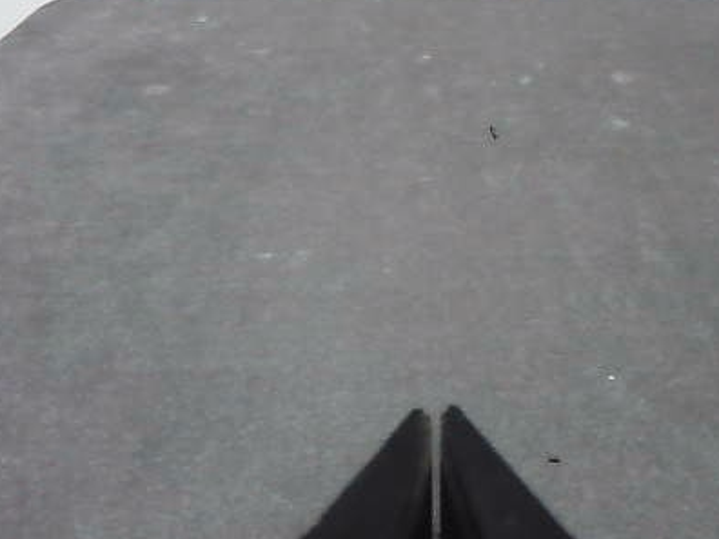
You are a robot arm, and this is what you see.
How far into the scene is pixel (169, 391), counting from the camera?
31.0 cm
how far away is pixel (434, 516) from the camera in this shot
23.6 cm
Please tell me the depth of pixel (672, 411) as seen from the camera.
28.6 cm
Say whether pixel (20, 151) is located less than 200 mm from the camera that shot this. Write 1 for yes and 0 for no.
0
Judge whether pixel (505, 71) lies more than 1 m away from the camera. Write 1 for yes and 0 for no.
0
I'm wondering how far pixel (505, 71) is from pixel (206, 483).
37.4 cm
